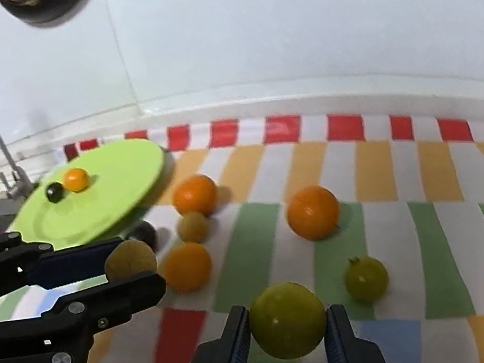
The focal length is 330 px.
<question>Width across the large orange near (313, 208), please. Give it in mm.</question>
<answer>39 mm</answer>
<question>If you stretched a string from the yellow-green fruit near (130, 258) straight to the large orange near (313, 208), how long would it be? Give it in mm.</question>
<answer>132 mm</answer>
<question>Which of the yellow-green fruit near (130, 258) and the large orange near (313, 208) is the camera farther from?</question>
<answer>The large orange</answer>
